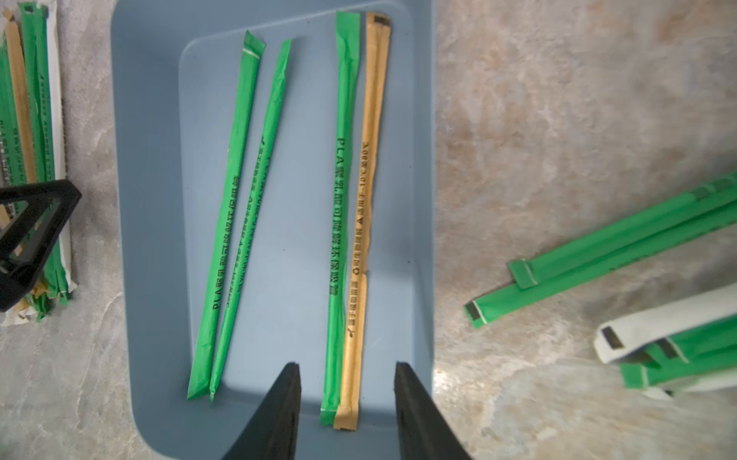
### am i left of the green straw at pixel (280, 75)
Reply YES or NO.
NO

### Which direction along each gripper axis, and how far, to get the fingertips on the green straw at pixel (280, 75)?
left: 1.9 in, up: 3.8 in, forward: 4.8 in

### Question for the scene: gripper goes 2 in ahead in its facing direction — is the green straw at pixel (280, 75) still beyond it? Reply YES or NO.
YES

